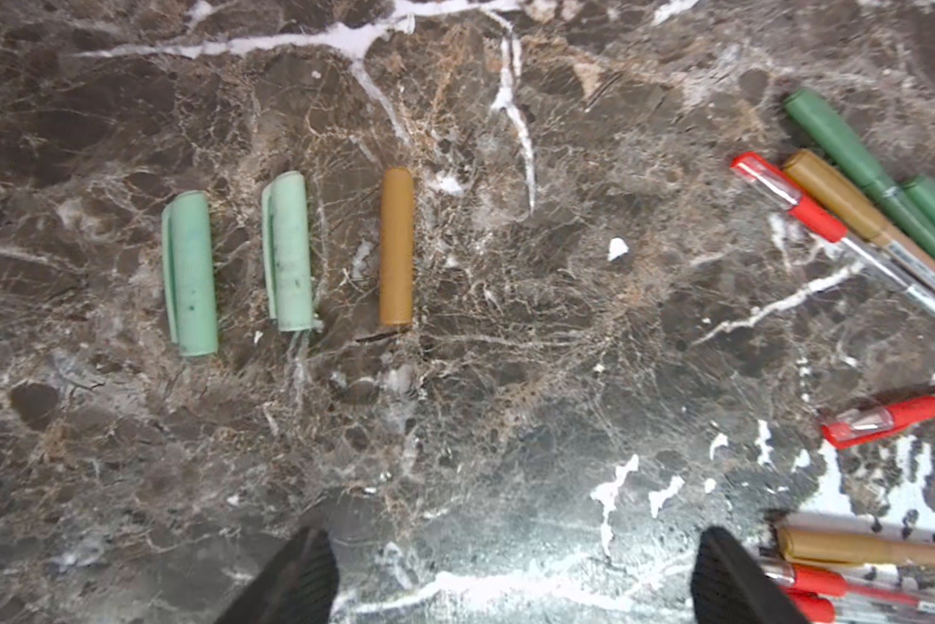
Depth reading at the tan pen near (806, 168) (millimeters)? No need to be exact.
about 257 mm
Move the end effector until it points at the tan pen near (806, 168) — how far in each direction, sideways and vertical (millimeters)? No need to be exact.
right 140 mm, up 2 mm
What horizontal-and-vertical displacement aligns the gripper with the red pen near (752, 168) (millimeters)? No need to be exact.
right 114 mm, up 3 mm
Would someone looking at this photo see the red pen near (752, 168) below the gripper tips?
no
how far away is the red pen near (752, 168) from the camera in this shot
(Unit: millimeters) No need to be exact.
about 256 mm
